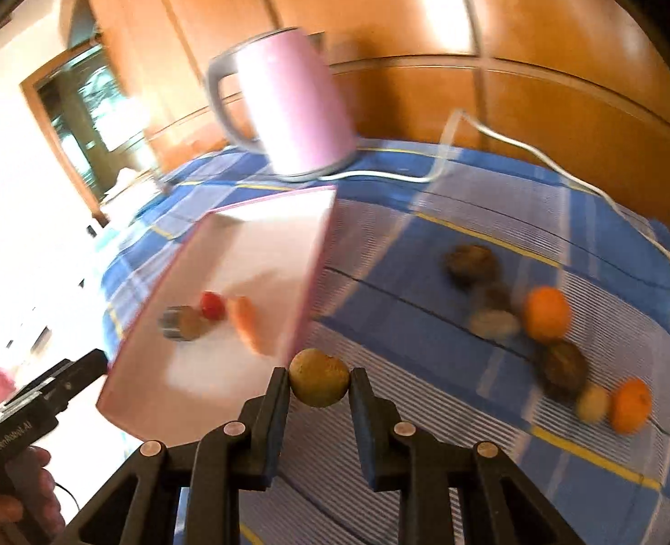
In three-dimensional space, how far apart are the spot at pixel [248, 314] and the spot at pixel [176, 259]? -> Around 6.2 inches.
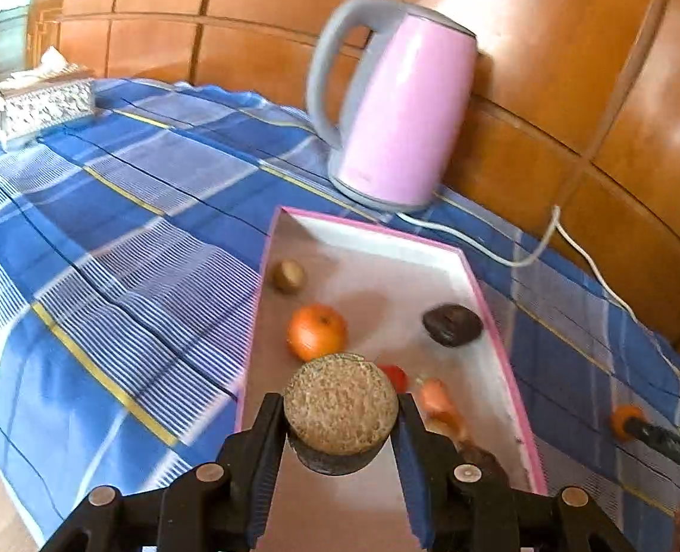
In three-dimensional space, how far apart are the spot at pixel [525, 171] and the spot at pixel [28, 252]? -> Around 25.3 inches.
